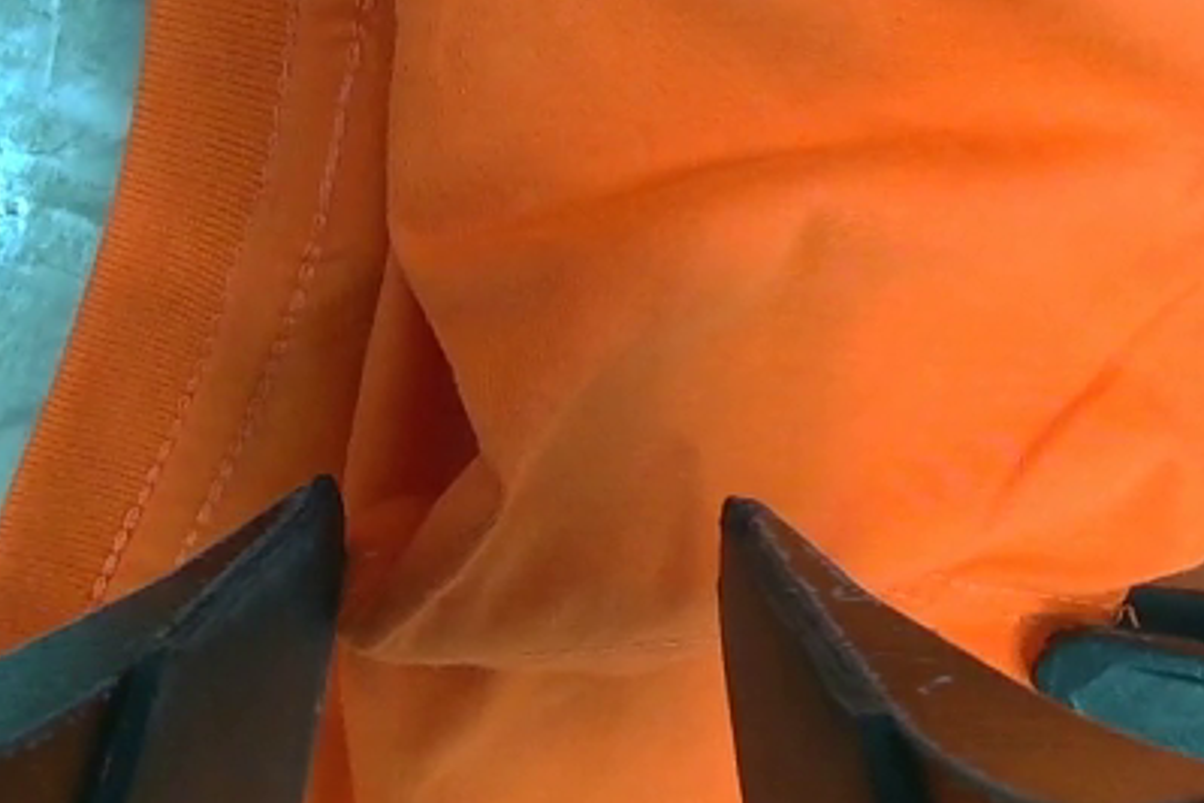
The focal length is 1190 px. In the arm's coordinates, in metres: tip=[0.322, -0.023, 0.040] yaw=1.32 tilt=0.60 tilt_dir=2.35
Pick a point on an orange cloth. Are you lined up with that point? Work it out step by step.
Orange cloth: pixel (946, 113)
Where the gripper would land if it went straight down: (521, 508)
Error right in the image ~ 0.067 m
Error up in the image ~ 0.046 m
Image right, in the arm's axes = (cos(yaw), sin(yaw)) = (cos(1.32), sin(1.32)) = (0.248, 0.969)
Image up, in the arm's axes = (-sin(yaw), cos(yaw)) = (-0.969, 0.248)
Move = error right * image right + error up * image up = 0.067 * (0.248, 0.969) + 0.046 * (-0.969, 0.248) = (-0.028, 0.076) m
Goal = tip + move = (0.322, -0.023) + (-0.028, 0.076) = (0.294, 0.053) m
Length of the move = sqrt((-0.028)**2 + 0.076**2) = 0.081 m
Lined up (within 0.02 m)? 0.081 >= 0.02, so no
